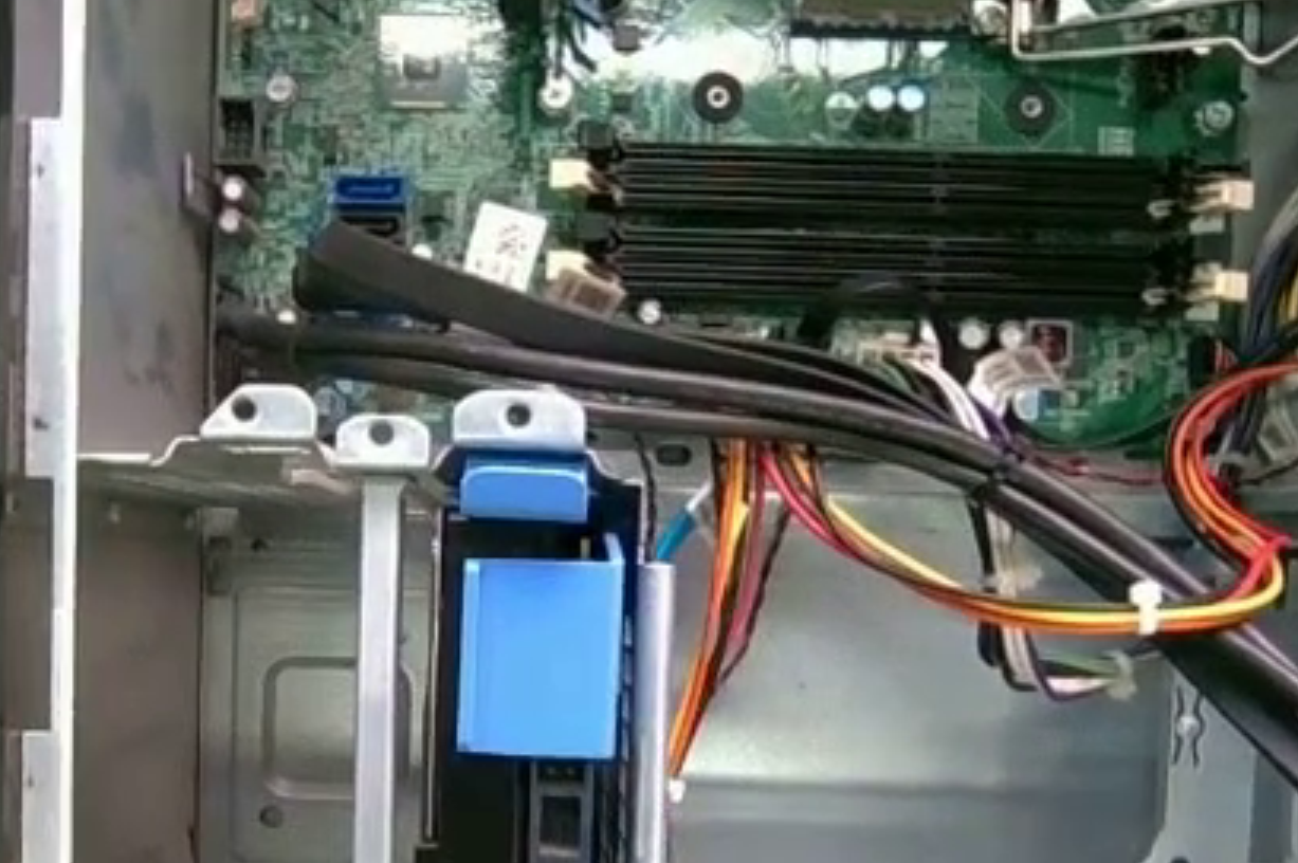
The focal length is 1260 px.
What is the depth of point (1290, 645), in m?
0.273
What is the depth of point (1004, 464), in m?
0.241
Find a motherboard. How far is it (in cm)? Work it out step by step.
Position in the image: (642, 84)
Opposite edges: (228, 5), (1204, 172)
Apparent size = sqrt((1204 - 228)**2 + (172 - 5)**2) = 990 px
Real size ~ 23.2 cm
Depth = focal length * real size / apparent size = 1260 * 23.2 / 990 = 29.5 cm
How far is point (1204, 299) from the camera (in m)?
0.288
